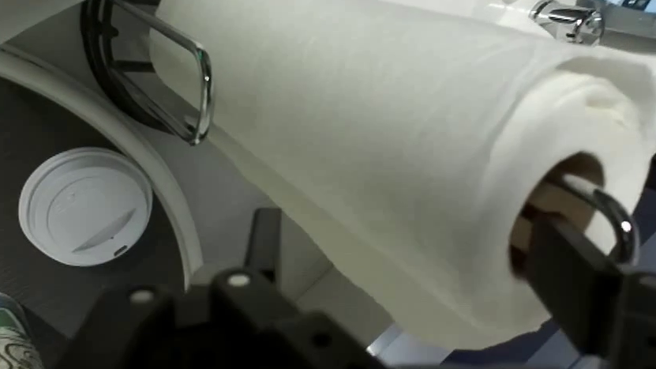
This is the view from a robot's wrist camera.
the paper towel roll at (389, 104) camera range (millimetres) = 195
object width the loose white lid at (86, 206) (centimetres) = 8.8
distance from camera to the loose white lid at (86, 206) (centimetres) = 40.9
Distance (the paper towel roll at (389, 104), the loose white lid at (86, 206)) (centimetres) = 28.4
